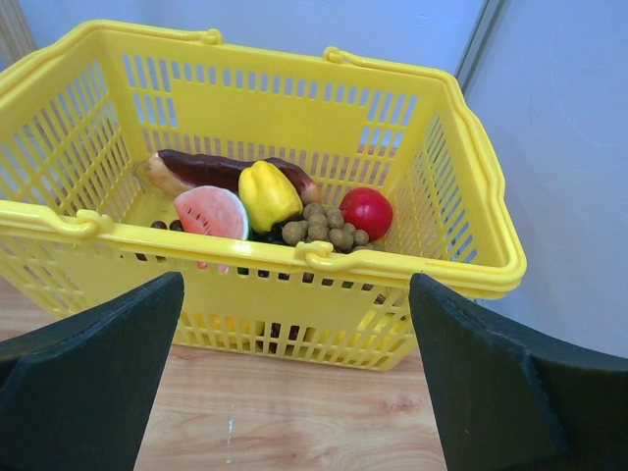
How far from the camera would you say the watermelon slice @ (211,211) is (mm)?
Answer: 459 millimeters
What's the camera depth reading for the surface at (107,62) (mm)?
Answer: 460 millimeters
How far is the surface at (107,62) from the watermelon slice @ (211,211) (mm)?
Answer: 222 millimeters
Which object, the surface at (32,15) or the surface at (30,280), has more distance to the camera?
Answer: the surface at (32,15)
Estimate the camera's range to the surface at (585,292). In mm, please.
Answer: 399 millimeters
Could you estimate how far the surface at (219,352) is from the camera (mm)?
Answer: 445 millimeters
Judging from the image, how far is the surface at (284,105) from the surface at (219,352) (mm)?
Answer: 319 millimeters
Give the depth of the surface at (284,105) relative to the camera. In mm, please.
Answer: 498 millimeters
